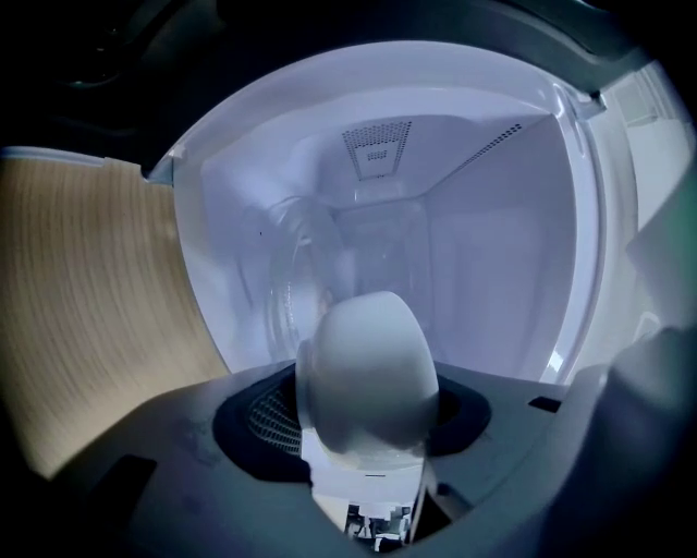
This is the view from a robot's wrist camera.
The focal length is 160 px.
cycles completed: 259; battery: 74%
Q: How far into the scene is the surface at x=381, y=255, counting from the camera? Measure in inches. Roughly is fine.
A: About 12 inches.
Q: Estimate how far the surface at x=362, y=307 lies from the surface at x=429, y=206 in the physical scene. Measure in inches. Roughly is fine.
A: About 10 inches.
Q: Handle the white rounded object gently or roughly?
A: Gently
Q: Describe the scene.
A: A wrist or gripper camera looks into an open, white compartment that resembles a microwave interior, with perforated vents and a clear round plate inside. A smooth, white rounded object is in front of the opening, near the gripper. A light wood-grain surface is visible on the left.
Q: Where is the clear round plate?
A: Inside the white microwave-like compartment
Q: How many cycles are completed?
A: 259 cycles
